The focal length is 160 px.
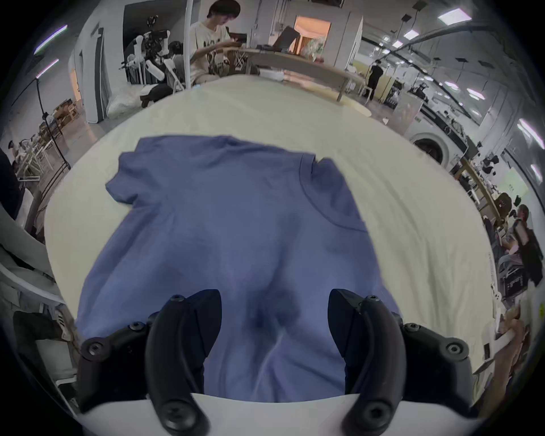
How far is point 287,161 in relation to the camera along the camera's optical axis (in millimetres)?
253

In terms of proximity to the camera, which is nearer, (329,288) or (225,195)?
(329,288)

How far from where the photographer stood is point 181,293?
133 mm

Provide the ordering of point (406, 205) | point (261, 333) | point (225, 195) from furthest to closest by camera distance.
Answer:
point (406, 205)
point (225, 195)
point (261, 333)

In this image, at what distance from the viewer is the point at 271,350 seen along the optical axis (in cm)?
11.8

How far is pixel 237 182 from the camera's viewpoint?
0.21m

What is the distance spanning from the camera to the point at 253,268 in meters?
0.16

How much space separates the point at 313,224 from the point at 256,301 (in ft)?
0.38

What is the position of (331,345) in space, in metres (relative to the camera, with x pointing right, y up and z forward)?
(0.061, -0.133, 0.128)

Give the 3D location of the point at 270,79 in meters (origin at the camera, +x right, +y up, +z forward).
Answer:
(-0.015, 0.778, 0.683)

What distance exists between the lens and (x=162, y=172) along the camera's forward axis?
0.671 feet

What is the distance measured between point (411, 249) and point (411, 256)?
1.5 centimetres

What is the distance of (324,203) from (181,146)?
259 millimetres

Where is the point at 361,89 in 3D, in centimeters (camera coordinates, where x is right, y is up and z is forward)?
(307.5, 448.2, 387.7)

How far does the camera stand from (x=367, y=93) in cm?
385.9

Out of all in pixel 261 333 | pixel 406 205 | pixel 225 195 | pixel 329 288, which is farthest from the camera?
pixel 406 205

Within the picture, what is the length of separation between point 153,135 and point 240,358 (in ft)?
1.34

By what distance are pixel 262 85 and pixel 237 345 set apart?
2.755 feet

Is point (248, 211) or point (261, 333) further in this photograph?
point (248, 211)

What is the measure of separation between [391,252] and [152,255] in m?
0.32

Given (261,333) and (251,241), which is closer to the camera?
(261,333)

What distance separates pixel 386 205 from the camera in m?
0.26

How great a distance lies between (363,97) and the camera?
12.798 ft
